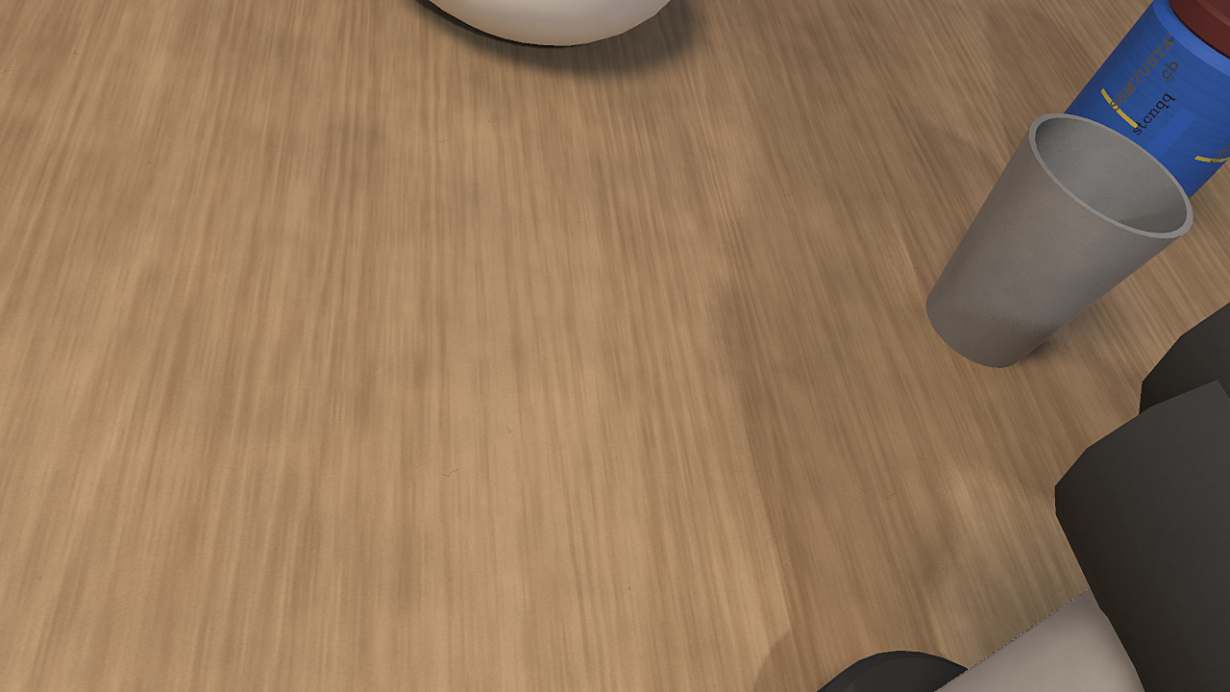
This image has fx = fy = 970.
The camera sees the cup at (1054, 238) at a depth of 41.1 cm.
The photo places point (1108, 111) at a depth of 53.0 cm.
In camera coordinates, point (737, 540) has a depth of 36.8 cm.
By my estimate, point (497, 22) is 48.2 cm from the camera.
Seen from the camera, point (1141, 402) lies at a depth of 21.9 cm.
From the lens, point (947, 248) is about 53.2 cm away.
